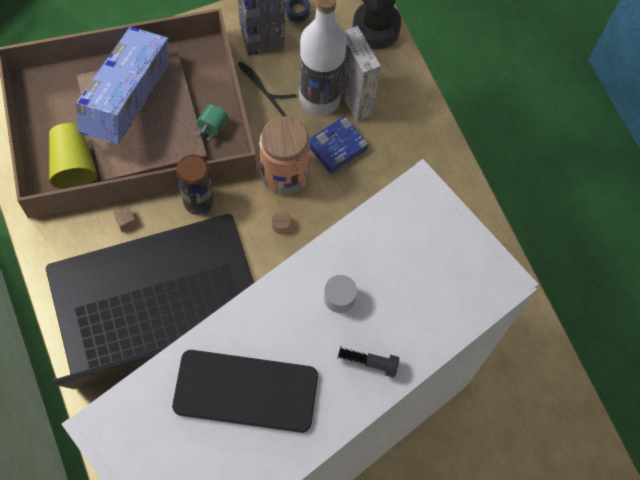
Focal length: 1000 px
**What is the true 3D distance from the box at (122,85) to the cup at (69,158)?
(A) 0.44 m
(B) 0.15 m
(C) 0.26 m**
B

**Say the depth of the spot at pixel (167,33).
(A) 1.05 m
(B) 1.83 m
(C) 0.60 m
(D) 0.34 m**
B

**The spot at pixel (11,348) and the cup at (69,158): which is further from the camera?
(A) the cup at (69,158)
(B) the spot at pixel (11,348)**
B

